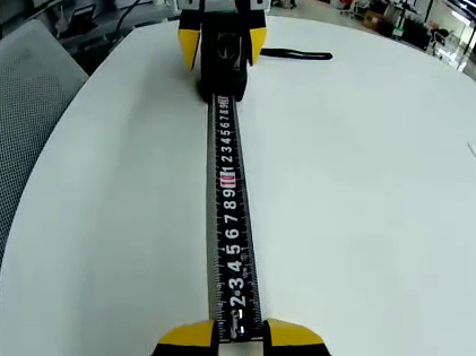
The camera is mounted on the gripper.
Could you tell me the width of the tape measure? The estimated width of the tape measure is 2.5 centimeters.
